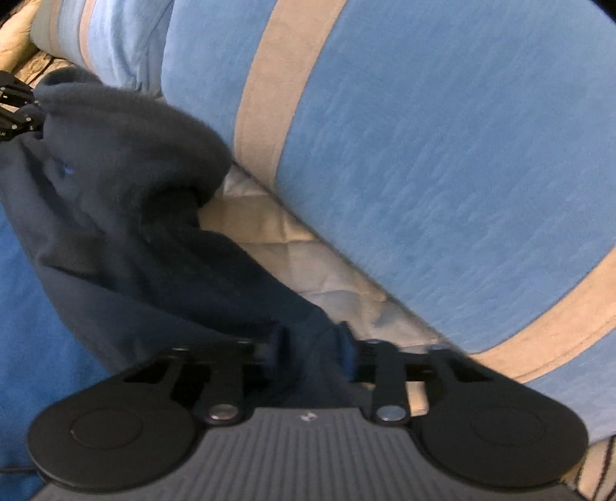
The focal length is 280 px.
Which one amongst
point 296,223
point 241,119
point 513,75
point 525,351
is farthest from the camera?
point 296,223

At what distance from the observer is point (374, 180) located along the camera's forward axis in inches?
6.06

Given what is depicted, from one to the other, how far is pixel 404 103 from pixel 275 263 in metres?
0.13

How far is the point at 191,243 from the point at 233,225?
62 millimetres

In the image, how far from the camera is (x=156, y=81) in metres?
0.26

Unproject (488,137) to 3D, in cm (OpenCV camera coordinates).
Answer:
(8.6, -5.8, 10.7)

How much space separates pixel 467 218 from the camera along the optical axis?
13.2 centimetres

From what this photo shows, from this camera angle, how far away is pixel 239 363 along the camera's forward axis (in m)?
0.08

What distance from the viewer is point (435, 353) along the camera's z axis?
3.52 inches

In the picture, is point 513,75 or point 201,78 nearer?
point 513,75

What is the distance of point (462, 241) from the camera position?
0.14m

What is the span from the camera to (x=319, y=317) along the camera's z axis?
0.16 m

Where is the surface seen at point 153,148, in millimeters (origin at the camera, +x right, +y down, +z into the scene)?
(-91, -68, 146)

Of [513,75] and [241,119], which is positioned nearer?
[513,75]

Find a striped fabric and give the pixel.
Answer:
(601, 466)

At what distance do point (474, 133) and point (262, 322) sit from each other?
5.67 inches

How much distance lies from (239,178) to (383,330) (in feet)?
0.56

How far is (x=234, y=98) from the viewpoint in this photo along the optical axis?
0.593 feet
